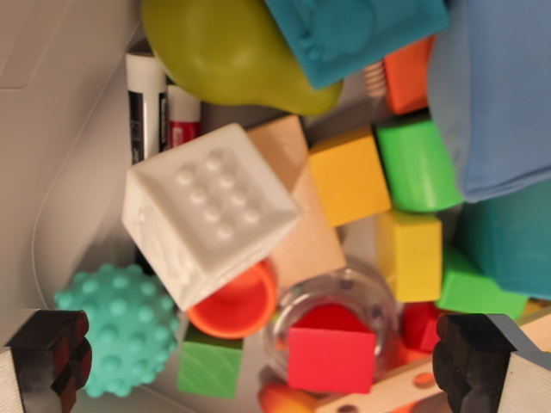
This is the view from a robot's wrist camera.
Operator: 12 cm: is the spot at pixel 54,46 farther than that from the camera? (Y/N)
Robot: Y.
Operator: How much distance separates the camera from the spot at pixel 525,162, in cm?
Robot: 16.7
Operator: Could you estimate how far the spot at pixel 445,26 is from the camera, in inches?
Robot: 6.0
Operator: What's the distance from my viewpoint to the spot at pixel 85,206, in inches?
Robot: 9.6
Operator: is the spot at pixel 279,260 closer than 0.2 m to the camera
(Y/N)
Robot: N.
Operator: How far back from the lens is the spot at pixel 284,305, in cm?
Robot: 26.1
